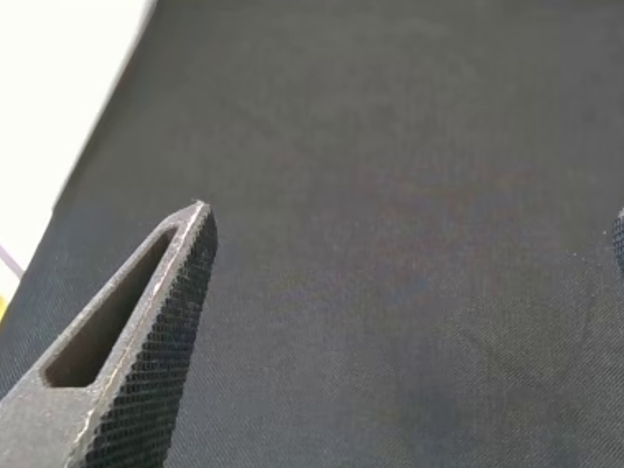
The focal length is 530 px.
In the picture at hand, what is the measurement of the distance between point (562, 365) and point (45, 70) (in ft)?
1.519

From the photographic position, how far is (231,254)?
0.386m

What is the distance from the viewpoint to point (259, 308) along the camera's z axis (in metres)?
0.355

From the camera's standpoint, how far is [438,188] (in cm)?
40.3

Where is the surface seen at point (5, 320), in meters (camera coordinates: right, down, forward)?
(-0.201, 0.058, 0.370)

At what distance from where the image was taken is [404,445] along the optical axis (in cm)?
28.9

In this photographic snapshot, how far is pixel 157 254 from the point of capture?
0.372ft

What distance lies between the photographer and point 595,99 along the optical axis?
1.477 feet

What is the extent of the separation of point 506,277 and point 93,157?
0.347 metres

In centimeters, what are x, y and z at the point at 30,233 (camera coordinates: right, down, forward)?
(-24.8, 0.0, 49.8)

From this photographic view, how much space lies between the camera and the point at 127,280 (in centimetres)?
10.5

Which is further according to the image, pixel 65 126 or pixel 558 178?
pixel 65 126

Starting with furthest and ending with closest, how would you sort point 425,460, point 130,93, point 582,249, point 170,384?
point 130,93, point 582,249, point 425,460, point 170,384

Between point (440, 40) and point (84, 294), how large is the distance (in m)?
0.394

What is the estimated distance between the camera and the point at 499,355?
1.034 ft

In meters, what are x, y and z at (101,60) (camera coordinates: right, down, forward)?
(-0.193, -0.161, 0.517)

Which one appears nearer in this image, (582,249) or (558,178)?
(582,249)

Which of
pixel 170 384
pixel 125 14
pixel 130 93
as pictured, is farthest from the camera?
pixel 125 14

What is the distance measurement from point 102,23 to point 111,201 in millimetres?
208

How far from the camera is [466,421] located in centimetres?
29.3

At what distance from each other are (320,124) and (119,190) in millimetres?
172

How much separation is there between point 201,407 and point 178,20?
0.432 m

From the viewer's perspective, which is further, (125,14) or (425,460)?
(125,14)
